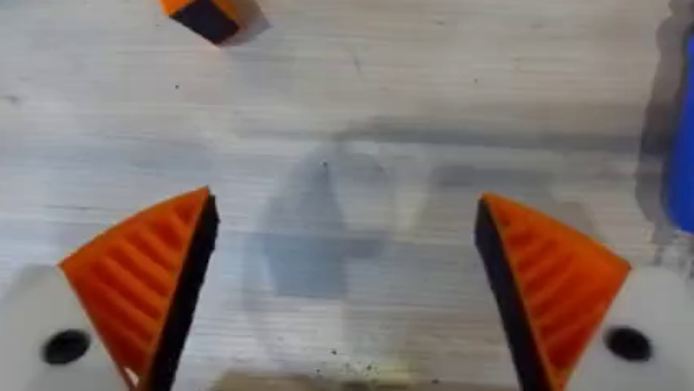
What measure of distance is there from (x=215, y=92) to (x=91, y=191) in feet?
0.311

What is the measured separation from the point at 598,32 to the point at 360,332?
216mm

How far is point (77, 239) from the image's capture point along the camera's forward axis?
1.164ft

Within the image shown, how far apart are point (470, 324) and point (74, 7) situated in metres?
0.293

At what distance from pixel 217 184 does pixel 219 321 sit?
0.267 feet

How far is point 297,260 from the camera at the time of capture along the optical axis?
0.351 metres

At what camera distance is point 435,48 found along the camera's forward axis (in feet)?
1.110

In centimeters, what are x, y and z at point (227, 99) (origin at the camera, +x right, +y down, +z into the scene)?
(-6.9, -5.5, 34.5)

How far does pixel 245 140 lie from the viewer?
13.62 inches

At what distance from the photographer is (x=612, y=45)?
33.5 cm

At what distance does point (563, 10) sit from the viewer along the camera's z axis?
33.4 centimetres

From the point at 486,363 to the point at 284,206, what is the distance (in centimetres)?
14.9

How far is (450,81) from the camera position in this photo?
0.339 metres

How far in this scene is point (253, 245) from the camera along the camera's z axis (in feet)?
1.151

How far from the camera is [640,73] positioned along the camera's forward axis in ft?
1.102

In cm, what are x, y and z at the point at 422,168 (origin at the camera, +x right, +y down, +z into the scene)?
(4.3, -1.5, 34.4)

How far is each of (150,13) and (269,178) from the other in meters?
0.116

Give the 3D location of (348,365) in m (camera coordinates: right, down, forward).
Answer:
(0.001, 0.101, 0.355)
